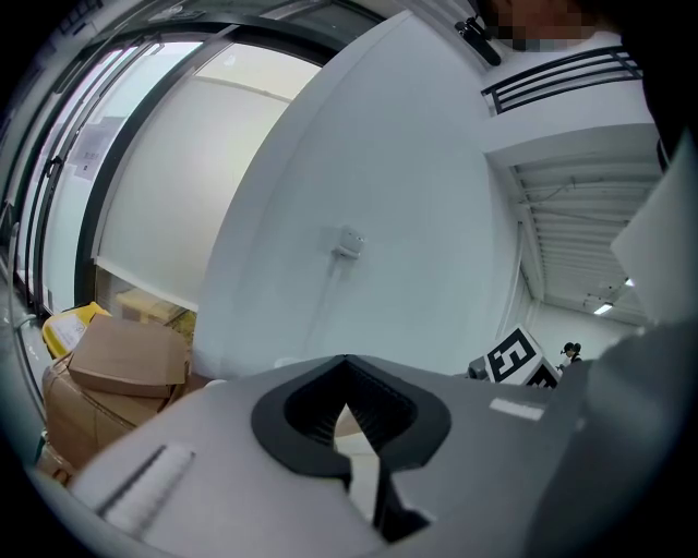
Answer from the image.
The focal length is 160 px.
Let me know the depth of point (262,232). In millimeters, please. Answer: Roughly 425 mm.
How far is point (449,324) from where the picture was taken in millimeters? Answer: Roughly 841 mm.
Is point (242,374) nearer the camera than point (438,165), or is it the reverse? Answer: Point (242,374).
